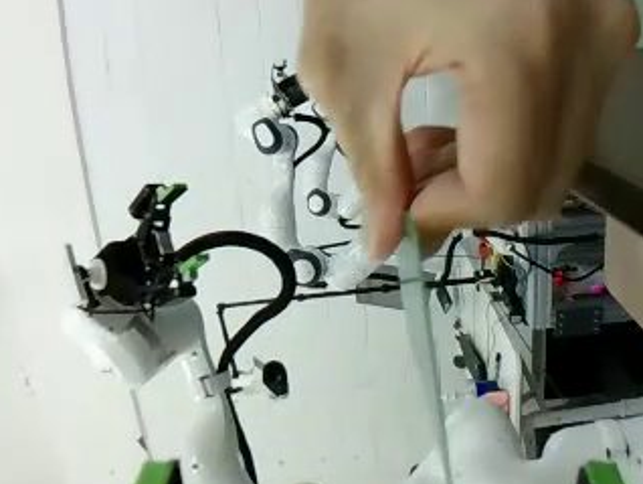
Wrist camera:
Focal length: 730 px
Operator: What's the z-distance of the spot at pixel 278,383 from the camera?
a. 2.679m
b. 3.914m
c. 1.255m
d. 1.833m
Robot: a
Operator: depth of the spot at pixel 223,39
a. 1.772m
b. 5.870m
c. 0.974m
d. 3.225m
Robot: d
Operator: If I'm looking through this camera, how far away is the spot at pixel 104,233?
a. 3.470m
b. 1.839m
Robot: a
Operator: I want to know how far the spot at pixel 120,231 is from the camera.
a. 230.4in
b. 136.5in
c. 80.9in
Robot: b
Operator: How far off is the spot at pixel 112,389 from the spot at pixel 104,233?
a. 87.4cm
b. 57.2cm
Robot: a
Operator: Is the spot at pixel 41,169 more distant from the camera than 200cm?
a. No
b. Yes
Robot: b
